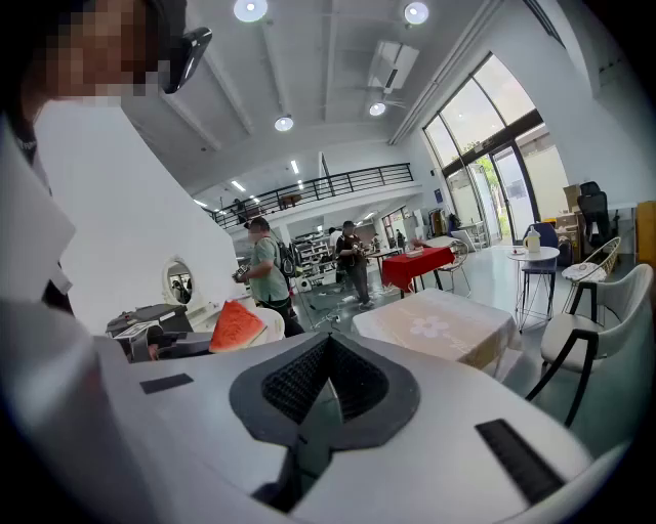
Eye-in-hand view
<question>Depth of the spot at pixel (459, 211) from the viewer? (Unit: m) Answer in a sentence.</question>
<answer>By my estimate, the spot at pixel (459, 211) is 3.83 m from the camera.</answer>
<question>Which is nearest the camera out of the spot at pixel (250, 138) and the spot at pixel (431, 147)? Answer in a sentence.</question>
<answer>Comparing the spot at pixel (250, 138) and the spot at pixel (431, 147), the smaller distance from the camera belongs to the spot at pixel (431, 147).</answer>
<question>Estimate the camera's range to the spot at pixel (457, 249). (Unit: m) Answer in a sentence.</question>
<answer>The photo places the spot at pixel (457, 249) at a depth of 3.58 m.</answer>
